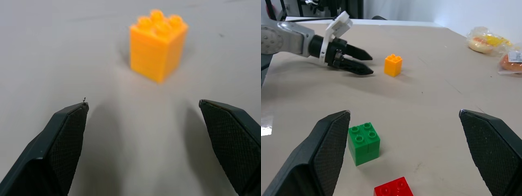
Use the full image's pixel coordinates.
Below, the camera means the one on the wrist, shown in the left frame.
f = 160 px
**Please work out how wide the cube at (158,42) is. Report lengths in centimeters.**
approx. 4.1 centimeters

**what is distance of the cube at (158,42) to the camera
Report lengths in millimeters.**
approx. 101 millimeters

